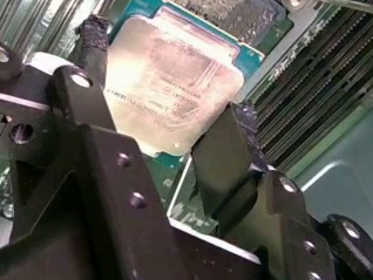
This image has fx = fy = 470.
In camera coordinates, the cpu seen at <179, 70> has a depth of 0.14 meters.
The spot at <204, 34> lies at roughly 0.14 meters from the camera.
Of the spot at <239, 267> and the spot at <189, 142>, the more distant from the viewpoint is the spot at <189, 142>.
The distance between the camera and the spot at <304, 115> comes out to 0.22 meters.
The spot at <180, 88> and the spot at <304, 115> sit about 0.09 meters from each other.
